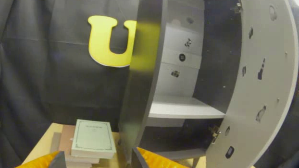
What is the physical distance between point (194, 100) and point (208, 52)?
0.29 m

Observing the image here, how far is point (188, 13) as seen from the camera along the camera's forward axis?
0.77 meters

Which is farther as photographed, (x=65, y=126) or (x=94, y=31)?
(x=94, y=31)

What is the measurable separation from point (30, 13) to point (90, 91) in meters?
0.68

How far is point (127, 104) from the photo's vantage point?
69.2cm

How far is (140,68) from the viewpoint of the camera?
0.57 meters

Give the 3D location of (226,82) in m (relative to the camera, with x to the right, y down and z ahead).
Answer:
(0.356, -0.001, 0.635)

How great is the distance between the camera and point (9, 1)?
50.2 cm

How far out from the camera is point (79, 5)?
75.1cm

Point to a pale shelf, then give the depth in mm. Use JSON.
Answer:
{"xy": [184, 108], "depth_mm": 610}

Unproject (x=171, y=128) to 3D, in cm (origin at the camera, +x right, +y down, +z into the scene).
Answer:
(13.9, 28.4, 85.1)

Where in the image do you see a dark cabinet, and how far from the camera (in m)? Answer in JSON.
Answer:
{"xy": [145, 59], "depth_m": 0.535}

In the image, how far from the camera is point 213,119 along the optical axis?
666mm

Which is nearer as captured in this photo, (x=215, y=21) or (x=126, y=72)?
(x=215, y=21)

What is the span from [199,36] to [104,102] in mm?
721

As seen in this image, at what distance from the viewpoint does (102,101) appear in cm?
90.0

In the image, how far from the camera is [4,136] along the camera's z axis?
637mm

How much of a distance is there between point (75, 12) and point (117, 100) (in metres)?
0.67

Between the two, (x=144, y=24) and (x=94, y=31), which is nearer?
(x=144, y=24)
